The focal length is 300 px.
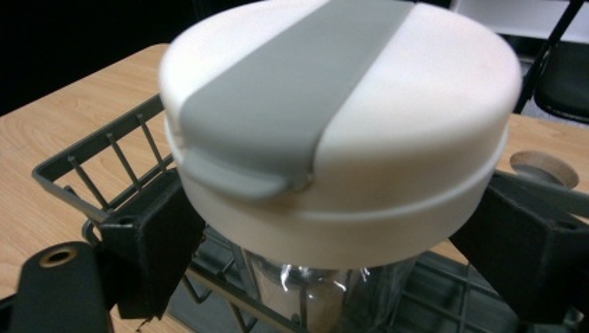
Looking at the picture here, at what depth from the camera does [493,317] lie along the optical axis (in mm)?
141

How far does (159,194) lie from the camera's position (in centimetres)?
7.3

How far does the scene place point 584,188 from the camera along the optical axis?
0.245m

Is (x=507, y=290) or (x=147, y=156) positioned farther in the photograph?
(x=147, y=156)

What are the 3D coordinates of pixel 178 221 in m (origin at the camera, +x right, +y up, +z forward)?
(-0.029, -0.014, 0.076)

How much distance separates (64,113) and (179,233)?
38.1cm

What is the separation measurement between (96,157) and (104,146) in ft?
0.577

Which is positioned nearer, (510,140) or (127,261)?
(127,261)

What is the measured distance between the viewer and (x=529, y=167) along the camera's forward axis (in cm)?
27.5

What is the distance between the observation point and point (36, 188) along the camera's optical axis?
0.267 meters

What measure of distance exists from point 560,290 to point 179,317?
174mm

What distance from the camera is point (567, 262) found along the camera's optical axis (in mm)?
61

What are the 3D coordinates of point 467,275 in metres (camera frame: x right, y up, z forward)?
(0.091, -0.056, 0.156)

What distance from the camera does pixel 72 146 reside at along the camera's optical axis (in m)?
0.136

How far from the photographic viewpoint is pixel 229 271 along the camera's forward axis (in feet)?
0.584

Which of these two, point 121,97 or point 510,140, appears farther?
point 121,97

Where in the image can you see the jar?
[334,167]
